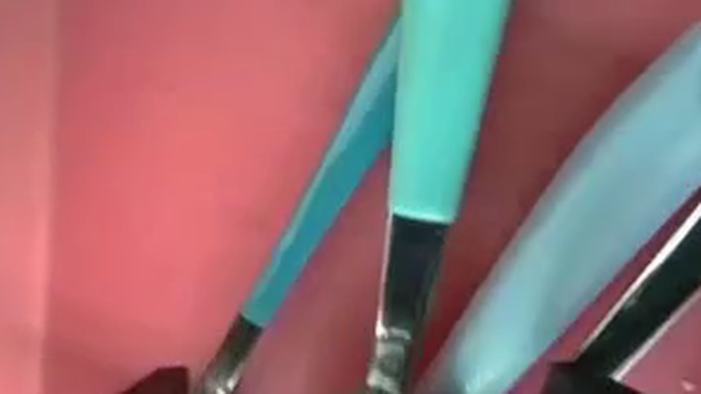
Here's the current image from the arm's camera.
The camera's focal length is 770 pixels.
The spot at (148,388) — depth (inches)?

3.7 inches

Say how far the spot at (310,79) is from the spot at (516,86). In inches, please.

1.2 inches

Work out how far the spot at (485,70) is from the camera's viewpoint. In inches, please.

4.0 inches

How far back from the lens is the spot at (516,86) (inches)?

4.3 inches

